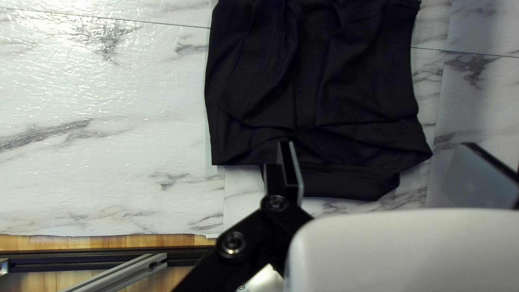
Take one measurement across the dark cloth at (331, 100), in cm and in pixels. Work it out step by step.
Actual size ≈ 27.8 cm
Edge pixels: (205, 100), (415, 100)
Size in pixels = 415 - 205 = 210 px
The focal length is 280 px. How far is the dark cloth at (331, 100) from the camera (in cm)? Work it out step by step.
Depth = focal length · actual size / size in pixels = 280 · 27.8 / 210 = 37.1 cm
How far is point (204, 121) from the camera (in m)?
0.373
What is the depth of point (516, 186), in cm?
11.0
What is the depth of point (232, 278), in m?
0.089
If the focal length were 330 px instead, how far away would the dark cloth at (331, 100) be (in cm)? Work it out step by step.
Depth = focal length · actual size / size in pixels = 330 · 27.8 / 210 = 43.7 cm
